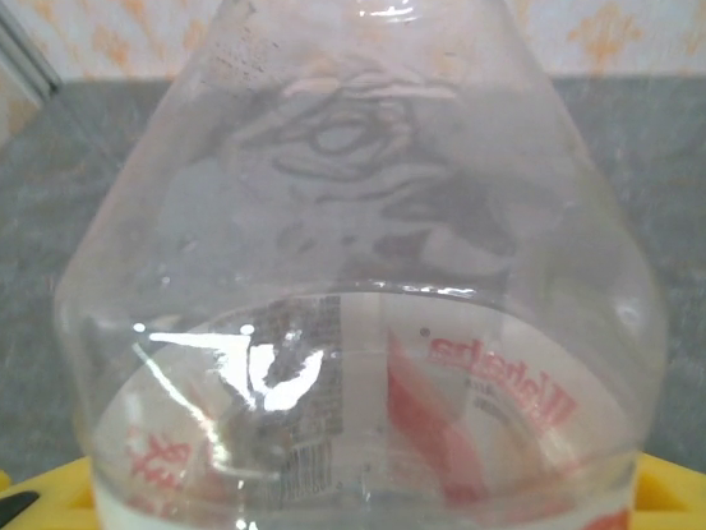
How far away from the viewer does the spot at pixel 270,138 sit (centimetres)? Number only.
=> 26
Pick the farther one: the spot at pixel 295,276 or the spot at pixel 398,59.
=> spot at pixel 398,59
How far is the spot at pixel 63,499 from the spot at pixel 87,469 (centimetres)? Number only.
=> 1
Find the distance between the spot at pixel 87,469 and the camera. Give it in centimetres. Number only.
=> 7
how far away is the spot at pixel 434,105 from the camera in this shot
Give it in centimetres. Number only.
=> 28
